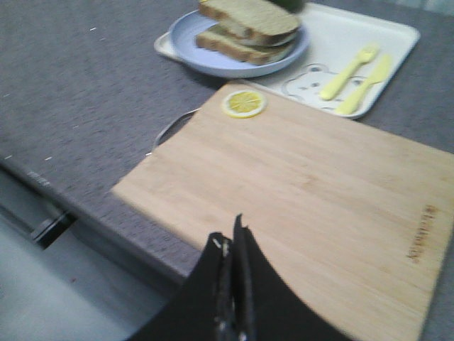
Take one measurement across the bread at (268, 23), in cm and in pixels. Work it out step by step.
Physical size ≈ 12.6 cm
Endpoints: (218, 23), (299, 23)
Size in pixels = 299 - 218 = 81 px
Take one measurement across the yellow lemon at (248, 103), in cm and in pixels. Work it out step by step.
Physical size ≈ 6.1 cm
Endpoints: (221, 103), (266, 103)
Size in pixels = 266 - 221 = 45 px
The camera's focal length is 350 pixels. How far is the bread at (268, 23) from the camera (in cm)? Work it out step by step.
Distance from the camera = focal length · physical size / size in pixels = 350 · 12.6 / 81 = 54.4 cm
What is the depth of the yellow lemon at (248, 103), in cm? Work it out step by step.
Distance from the camera = focal length · physical size / size in pixels = 350 · 6.1 / 45 = 47.4 cm
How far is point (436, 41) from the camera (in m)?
0.581
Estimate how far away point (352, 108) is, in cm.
47.1
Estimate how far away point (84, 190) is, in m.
0.418
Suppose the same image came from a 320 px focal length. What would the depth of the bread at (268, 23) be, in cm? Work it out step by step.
Distance from the camera = focal length · physical size / size in pixels = 320 · 12.6 / 81 = 49.8 cm
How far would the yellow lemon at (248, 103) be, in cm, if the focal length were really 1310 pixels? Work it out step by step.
Distance from the camera = focal length · physical size / size in pixels = 1310 · 6.1 / 45 = 177.6 cm
